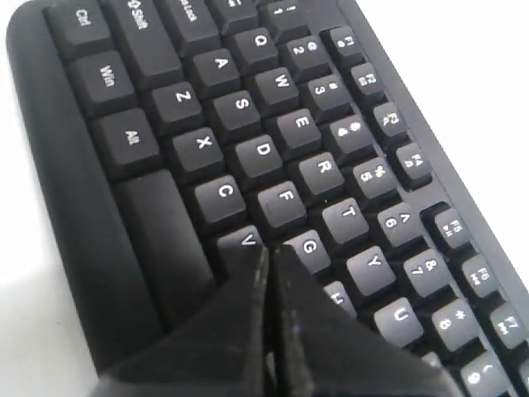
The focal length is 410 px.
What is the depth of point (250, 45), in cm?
15.8
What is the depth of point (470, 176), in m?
0.20
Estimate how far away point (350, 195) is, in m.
0.15
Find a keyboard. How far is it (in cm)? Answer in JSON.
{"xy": [202, 131], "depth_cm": 14.1}
